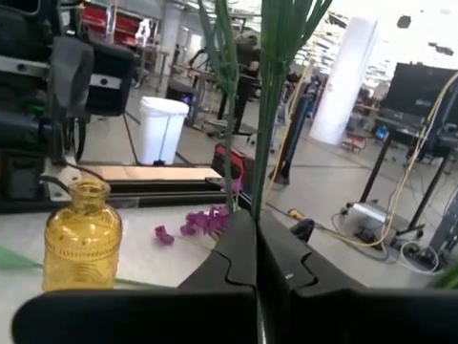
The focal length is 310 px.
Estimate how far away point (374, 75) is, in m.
4.618
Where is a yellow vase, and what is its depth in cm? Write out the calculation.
Pixel: (83, 232)
Edges: (45, 233), (121, 237)
Apparent span = sqrt((121 - 45)**2 + (237 - 233)**2) = 76 px
Actual span ~ 6.2 cm
Distance from the camera = focal length * actual span / apparent span = 310 * 6.2 / 76 = 25.3 cm
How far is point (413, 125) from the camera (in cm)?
273.5
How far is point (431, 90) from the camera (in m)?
2.628
